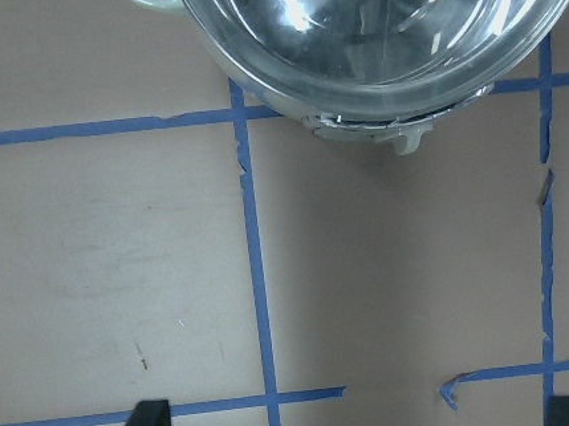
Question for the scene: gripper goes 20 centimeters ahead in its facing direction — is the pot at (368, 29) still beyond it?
Yes
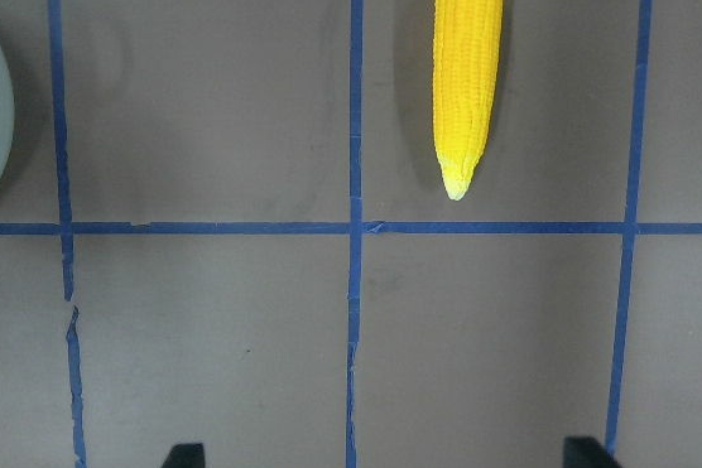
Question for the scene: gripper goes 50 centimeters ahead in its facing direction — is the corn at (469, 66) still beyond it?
No
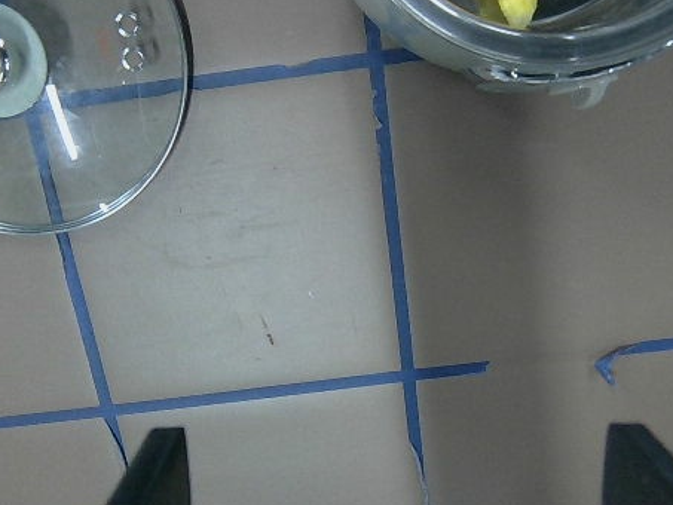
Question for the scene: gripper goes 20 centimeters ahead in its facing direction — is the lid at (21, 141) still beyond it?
Yes
